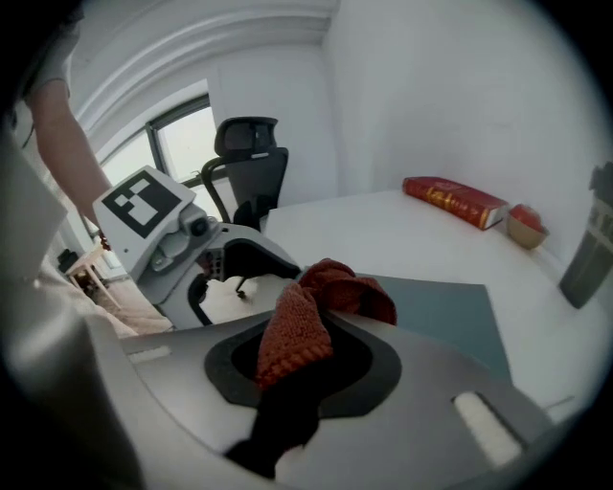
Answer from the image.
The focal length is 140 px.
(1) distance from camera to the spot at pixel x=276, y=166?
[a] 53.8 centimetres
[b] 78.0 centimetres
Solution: b
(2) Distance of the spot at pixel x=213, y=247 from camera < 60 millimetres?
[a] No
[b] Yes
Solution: a
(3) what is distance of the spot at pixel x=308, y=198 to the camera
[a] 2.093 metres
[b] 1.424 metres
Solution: b
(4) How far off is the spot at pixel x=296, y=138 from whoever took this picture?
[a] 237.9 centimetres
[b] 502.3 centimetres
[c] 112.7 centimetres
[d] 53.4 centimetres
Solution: c
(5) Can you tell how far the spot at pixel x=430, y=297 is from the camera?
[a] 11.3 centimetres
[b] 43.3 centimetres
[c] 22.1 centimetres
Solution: a
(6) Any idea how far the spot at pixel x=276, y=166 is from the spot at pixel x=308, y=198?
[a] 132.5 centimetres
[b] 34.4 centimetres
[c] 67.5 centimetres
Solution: c
